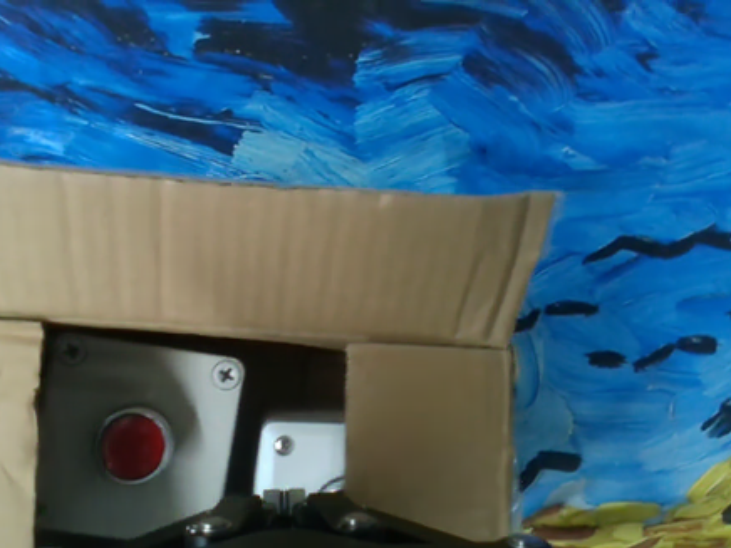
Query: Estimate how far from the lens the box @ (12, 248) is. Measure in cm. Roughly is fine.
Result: 23
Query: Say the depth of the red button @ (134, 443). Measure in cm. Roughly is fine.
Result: 28
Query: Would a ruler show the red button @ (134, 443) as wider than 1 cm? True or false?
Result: true
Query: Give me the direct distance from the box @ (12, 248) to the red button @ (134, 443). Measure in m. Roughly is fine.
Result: 0.09
